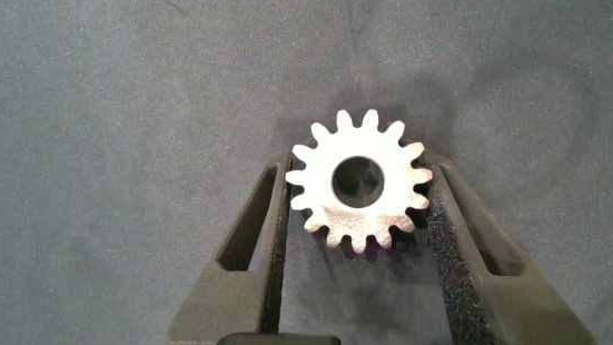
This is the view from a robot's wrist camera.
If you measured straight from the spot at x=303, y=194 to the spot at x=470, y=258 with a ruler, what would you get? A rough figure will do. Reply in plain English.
Going straight from the spot at x=303, y=194 to the spot at x=470, y=258 covers 52 mm.
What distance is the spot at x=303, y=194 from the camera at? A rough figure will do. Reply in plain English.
The picture puts the spot at x=303, y=194 at a depth of 112 mm.
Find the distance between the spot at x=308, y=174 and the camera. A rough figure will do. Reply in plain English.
The range from the camera to the spot at x=308, y=174 is 112 mm.
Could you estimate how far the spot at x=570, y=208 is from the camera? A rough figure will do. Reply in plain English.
The spot at x=570, y=208 lies at roughly 117 mm from the camera.
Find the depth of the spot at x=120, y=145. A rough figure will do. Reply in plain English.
The distance from the camera to the spot at x=120, y=145 is 137 mm.
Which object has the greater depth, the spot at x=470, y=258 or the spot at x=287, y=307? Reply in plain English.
Of the spot at x=470, y=258 and the spot at x=287, y=307, the camera is farther from the spot at x=287, y=307.
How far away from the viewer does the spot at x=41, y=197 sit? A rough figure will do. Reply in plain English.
The depth at the spot at x=41, y=197 is 145 mm.
